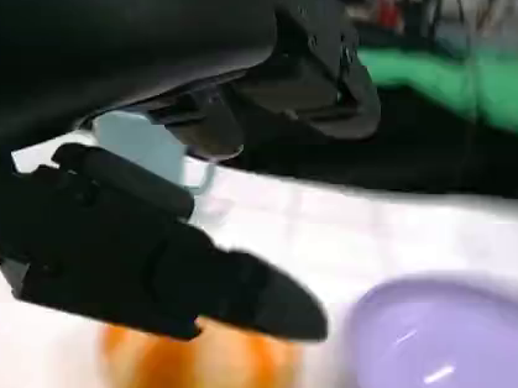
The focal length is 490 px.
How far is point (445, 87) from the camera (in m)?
0.769
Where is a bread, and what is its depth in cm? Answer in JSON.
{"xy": [197, 376], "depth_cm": 23.2}
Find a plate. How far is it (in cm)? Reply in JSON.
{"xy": [501, 381], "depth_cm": 29.3}
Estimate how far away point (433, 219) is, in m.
0.522
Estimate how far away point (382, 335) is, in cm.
31.1
